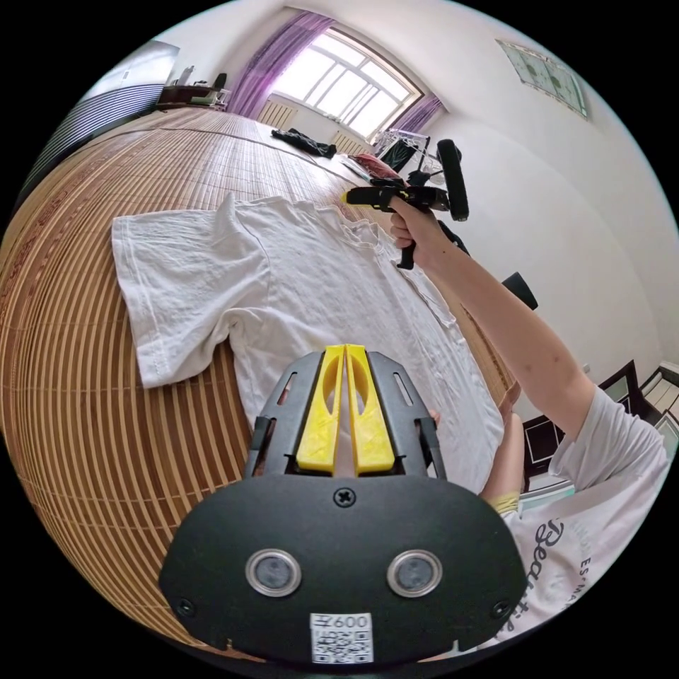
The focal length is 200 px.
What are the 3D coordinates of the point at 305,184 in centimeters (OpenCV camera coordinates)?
(-12.0, -51.0, 50.8)

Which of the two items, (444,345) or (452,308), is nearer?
(444,345)

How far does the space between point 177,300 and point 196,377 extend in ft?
0.310

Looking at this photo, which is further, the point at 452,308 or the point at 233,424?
the point at 452,308

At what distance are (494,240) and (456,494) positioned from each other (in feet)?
10.967

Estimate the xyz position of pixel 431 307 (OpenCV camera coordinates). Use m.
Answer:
(0.269, -0.119, 0.570)

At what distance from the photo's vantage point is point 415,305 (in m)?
0.503

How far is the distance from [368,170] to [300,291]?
1.668 m

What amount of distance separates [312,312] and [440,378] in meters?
0.314

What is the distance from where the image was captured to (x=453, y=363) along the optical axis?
0.486m

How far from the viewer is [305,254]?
0.338 meters

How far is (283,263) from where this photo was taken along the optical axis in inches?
11.71

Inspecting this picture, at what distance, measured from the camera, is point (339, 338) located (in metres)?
0.292

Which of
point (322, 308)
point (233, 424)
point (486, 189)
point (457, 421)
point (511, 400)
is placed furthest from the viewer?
point (486, 189)

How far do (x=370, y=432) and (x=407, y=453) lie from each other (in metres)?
0.016

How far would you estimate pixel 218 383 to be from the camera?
17.8 centimetres

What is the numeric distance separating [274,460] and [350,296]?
328 mm

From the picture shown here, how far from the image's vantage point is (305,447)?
0.067m

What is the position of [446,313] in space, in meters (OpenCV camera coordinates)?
(0.352, -0.112, 0.626)

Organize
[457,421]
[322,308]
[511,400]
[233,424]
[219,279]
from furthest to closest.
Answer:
[511,400]
[457,421]
[322,308]
[219,279]
[233,424]

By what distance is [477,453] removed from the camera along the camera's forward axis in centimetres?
38.1

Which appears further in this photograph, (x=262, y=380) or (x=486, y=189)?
(x=486, y=189)

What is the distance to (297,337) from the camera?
24.9cm
